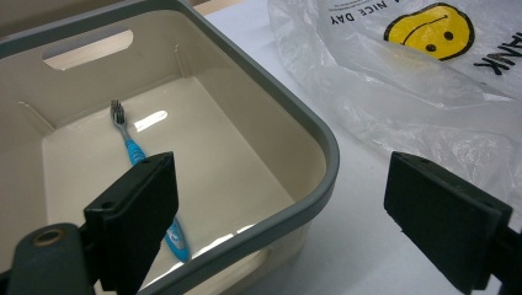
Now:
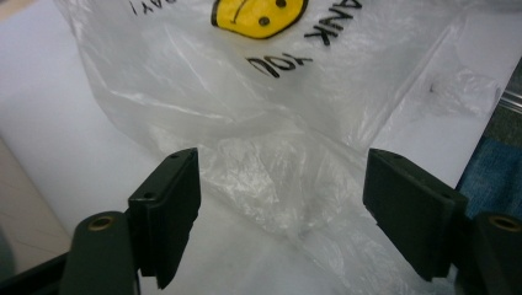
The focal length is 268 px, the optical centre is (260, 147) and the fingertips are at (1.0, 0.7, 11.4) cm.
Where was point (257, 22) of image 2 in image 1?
[425, 48]
